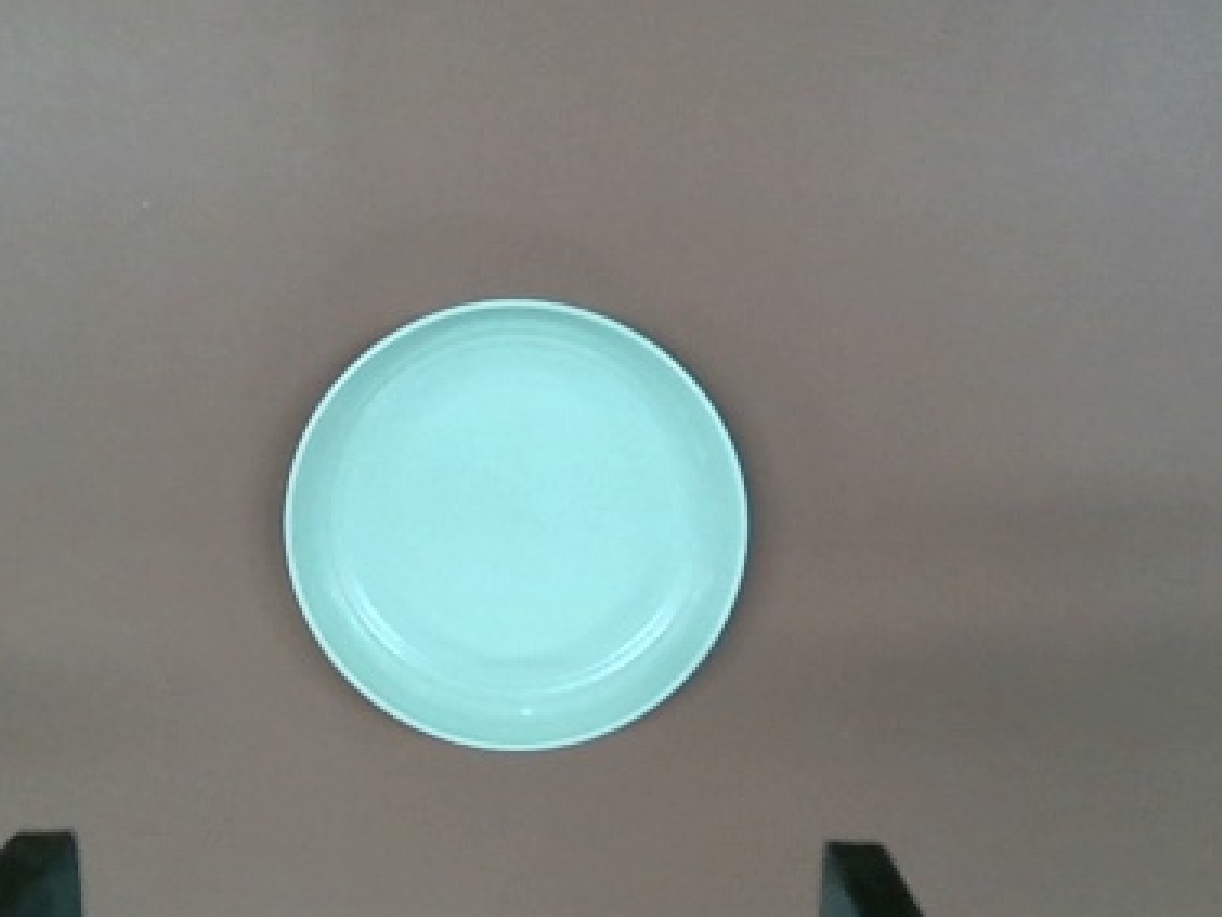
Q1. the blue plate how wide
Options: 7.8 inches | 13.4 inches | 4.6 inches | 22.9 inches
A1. 7.8 inches

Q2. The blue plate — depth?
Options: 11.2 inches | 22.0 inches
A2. 22.0 inches

